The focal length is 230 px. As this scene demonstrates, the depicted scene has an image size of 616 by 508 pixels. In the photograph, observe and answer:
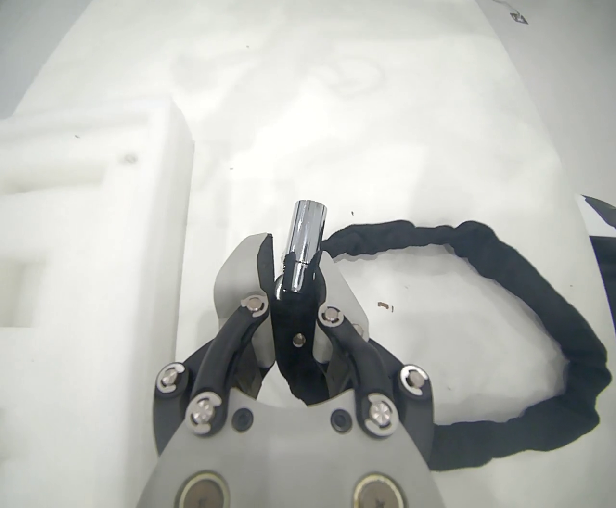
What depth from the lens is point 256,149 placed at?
20.7 cm

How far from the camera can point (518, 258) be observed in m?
0.16

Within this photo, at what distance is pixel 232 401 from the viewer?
0.06m

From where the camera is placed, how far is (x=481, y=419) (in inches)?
5.57

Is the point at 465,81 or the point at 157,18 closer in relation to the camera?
the point at 465,81

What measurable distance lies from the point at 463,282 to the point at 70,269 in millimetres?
271

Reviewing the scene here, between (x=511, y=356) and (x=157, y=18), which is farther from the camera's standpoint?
(x=157, y=18)

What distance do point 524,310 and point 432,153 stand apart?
153 millimetres

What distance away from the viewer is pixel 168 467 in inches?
1.91

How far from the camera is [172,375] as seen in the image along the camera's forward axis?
0.07 m

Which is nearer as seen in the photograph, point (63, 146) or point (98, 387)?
point (98, 387)

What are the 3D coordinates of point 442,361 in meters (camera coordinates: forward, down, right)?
(0.153, 0.071, 0.101)

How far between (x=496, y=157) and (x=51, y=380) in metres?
0.38

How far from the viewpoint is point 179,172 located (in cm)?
18.0

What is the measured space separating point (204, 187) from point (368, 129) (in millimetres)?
163

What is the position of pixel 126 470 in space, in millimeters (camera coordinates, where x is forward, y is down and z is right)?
(103, 105, -83)

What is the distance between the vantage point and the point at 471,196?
198 millimetres

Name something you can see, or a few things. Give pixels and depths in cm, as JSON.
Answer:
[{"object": "chrome cylinder", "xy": [309, 229], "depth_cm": 12.3}]
